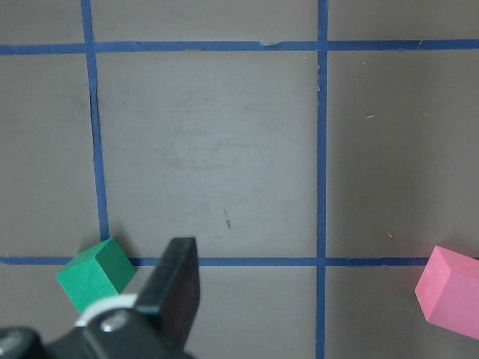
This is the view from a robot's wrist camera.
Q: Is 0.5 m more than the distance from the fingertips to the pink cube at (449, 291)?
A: Yes
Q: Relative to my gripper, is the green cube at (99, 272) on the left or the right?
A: Left
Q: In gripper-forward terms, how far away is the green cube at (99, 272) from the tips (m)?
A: 0.288 m
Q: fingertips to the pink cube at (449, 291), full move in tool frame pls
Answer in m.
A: Right 0.120 m; down 0.180 m; forward 0.282 m
